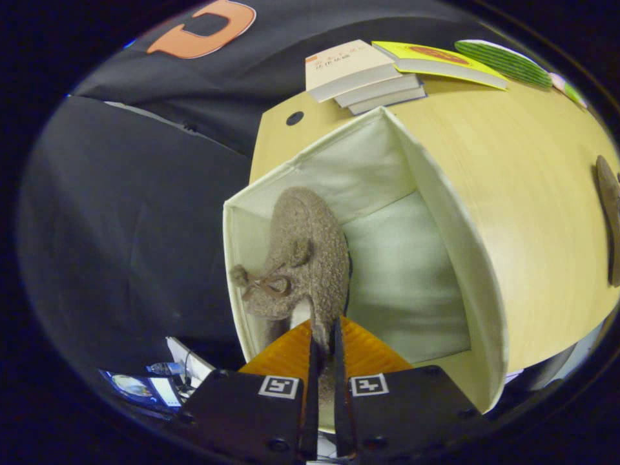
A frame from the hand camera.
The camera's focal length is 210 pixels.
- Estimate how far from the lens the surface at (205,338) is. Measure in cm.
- About 71.1 cm from the camera.
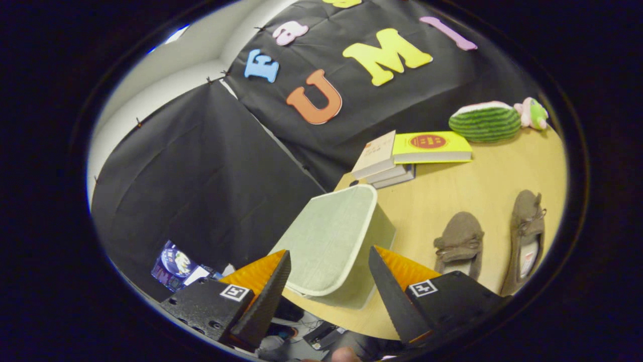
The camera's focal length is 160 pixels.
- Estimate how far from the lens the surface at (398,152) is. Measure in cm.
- About 48.3 cm from the camera.
